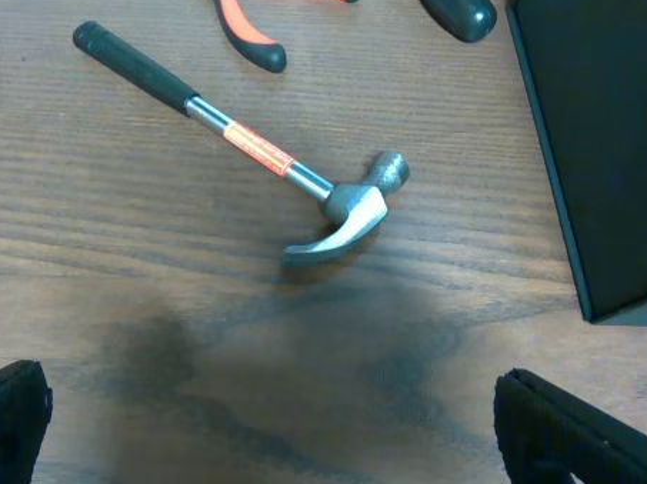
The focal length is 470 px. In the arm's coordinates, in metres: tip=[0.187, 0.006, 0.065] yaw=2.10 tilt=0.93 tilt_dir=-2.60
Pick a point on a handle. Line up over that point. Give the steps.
Handle: pixel (97, 42)
Where the gripper would land: (274, 423)
Offset right in the picture ≈ -0.090 m
Offset up in the picture ≈ 0.177 m
Picture right, in the arm's axes = (cos(yaw), sin(yaw)) = (cos(2.10), sin(2.10)) = (-0.505, 0.863)
Picture up, in the arm's axes = (-sin(yaw), cos(yaw)) = (-0.863, -0.505)
Move = offset right × picture right + offset up × picture up = -0.090 × (-0.505, 0.863) + 0.177 × (-0.863, -0.505) = (-0.107, -0.167) m
Target = tip + move = (0.187, 0.006) + (-0.107, -0.167) = (0.080, -0.161) m
Distance to move = √((-0.107)² + (-0.167)²) = 0.198 m
Lined up already (within 0.02 m)? 0.198 ≥ 0.02, so no
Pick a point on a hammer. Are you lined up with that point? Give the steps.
Hammer: pixel (352, 203)
Where the gripper would land: (274, 423)
Offset right in the picture ≈ 0.031 m
Offset up in the picture ≈ 0.078 m
Picture right, in the arm's axes = (cos(yaw), sin(yaw)) = (cos(2.10), sin(2.10)) = (-0.505, 0.863)
Picture up, in the arm's axes = (-sin(yaw), cos(yaw)) = (-0.863, -0.505)
Move = offset right × picture right + offset up × picture up = 0.031 × (-0.505, 0.863) + 0.078 × (-0.863, -0.505) = (-0.083, -0.013) m
Target = tip + move = (0.187, 0.006) + (-0.083, -0.013) = (0.104, -0.007) m
Distance to move = √((-0.083)² + (-0.013)²) = 0.084 m
Lined up (within 0.02 m)? 0.084 ≥ 0.02, so no
